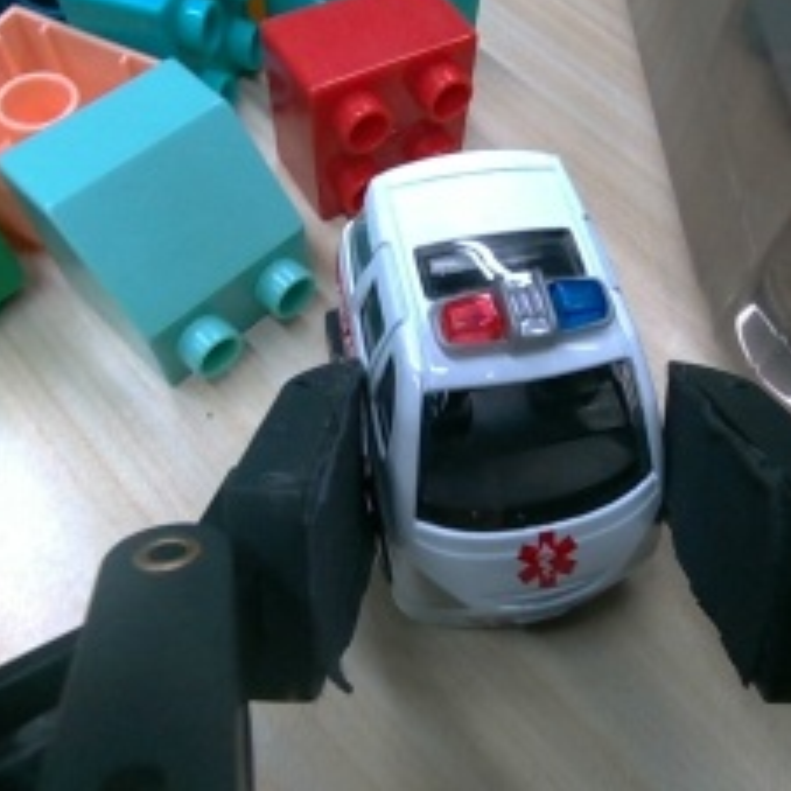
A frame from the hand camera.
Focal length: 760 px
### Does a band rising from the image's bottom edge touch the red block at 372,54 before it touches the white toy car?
No.

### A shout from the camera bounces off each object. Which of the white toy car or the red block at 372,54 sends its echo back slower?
The red block.

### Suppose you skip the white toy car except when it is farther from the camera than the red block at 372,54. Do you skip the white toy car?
Yes.

